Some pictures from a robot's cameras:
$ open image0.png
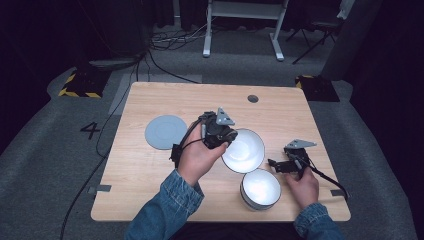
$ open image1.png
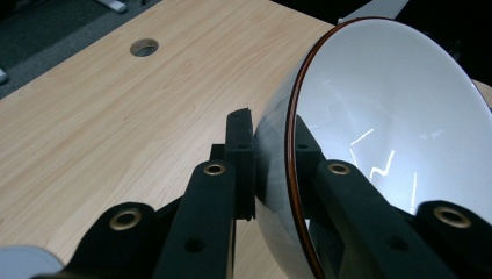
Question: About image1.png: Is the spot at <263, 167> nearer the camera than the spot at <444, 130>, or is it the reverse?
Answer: The spot at <263, 167>.

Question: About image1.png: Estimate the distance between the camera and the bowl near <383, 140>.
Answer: 17.5 cm.

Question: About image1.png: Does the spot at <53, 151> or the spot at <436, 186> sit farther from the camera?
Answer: The spot at <53, 151>.

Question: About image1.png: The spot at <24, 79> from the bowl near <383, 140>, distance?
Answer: 175.3 cm.

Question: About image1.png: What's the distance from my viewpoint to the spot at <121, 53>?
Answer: 43.2 cm.

